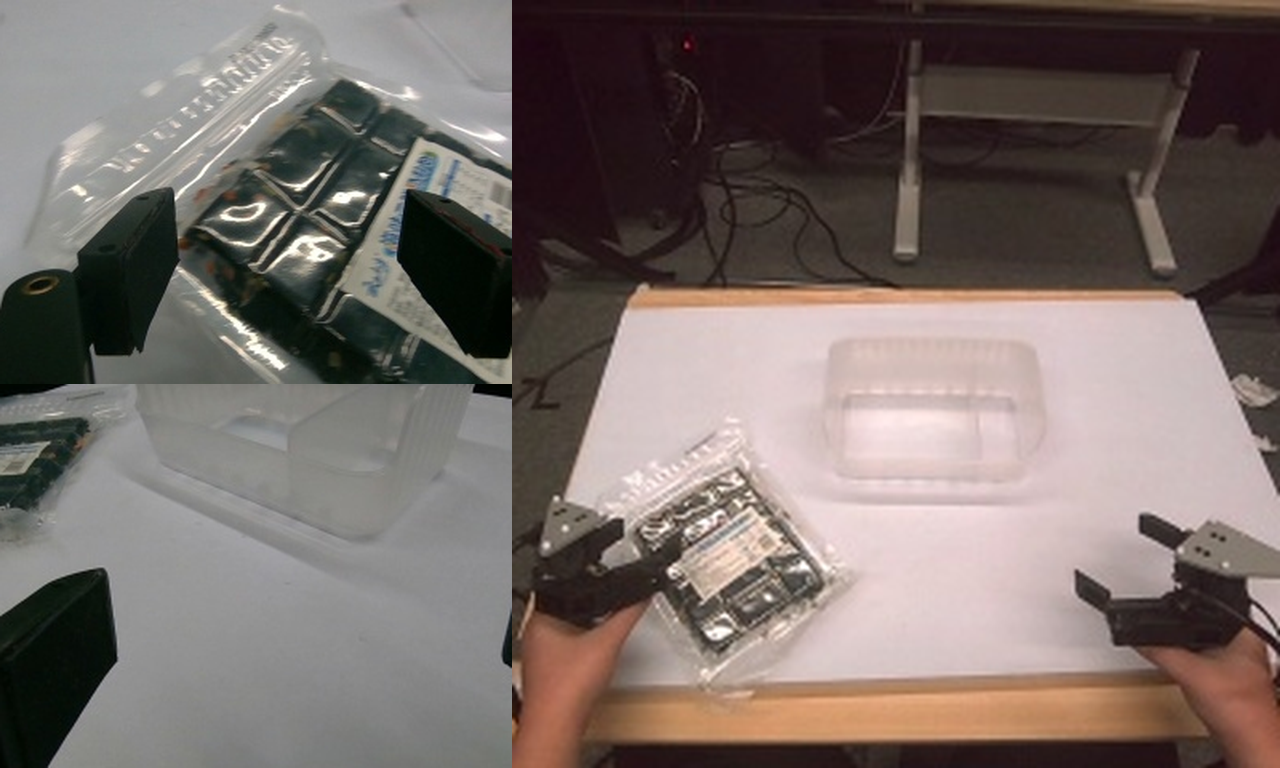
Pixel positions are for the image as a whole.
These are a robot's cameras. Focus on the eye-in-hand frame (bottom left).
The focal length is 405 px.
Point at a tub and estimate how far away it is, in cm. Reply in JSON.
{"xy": [307, 429], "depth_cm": 24.4}
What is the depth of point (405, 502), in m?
0.261
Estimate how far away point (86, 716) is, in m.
0.176
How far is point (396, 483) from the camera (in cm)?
22.4
